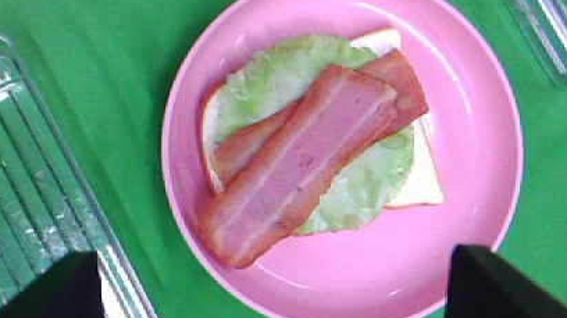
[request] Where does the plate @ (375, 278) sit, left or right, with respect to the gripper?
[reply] Right.
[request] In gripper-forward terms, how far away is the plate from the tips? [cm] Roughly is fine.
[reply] 25 cm.
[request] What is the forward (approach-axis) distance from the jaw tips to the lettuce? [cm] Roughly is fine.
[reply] 27 cm.
